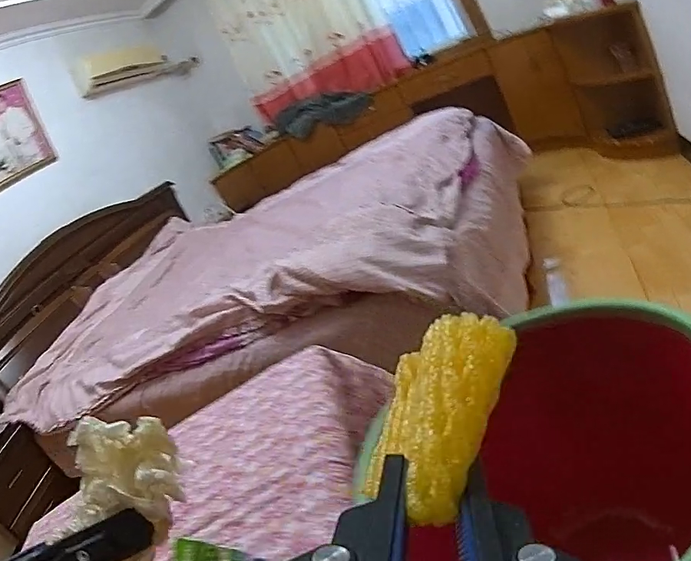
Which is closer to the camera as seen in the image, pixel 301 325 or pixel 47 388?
pixel 301 325

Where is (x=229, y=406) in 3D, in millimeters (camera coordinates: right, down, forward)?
(-138, 141, 524)

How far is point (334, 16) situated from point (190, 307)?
109.18 inches

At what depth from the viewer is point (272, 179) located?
3532mm

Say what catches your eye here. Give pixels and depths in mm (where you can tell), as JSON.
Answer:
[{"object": "paper wad", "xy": [127, 460], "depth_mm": 170}, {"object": "yellow foam fruit net", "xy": [450, 414]}]

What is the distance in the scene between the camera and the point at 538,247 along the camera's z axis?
171.0 centimetres

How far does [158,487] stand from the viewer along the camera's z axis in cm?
16.7

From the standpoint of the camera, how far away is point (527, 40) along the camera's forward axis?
2.362 meters

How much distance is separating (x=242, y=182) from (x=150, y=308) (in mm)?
2060

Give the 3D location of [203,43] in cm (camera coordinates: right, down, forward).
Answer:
(-127.7, -203.8, 355.8)

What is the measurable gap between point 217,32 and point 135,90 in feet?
2.722

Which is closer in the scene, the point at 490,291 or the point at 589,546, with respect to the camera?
the point at 589,546

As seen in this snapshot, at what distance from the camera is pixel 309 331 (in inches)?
35.82

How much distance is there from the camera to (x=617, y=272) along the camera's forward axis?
1309mm

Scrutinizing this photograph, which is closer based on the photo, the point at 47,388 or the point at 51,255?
the point at 47,388

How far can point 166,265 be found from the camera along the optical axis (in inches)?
96.32

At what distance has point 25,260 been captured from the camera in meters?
2.133

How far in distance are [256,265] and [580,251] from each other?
43.53 inches
